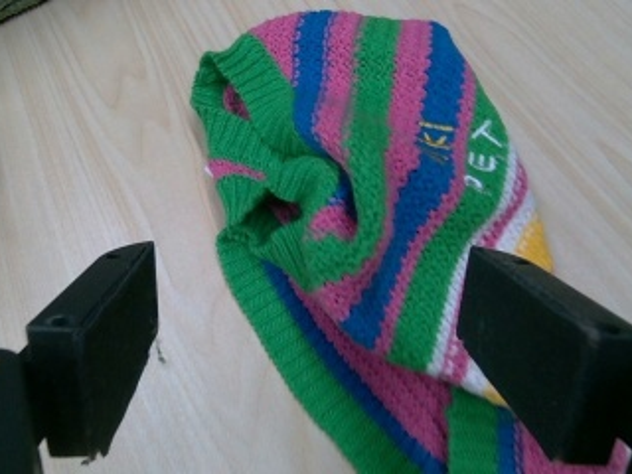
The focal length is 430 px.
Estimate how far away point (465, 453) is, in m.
0.148
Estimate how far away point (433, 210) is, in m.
0.153
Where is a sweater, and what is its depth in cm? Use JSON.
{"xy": [372, 198], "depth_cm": 14.0}
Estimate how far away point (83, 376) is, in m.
0.064
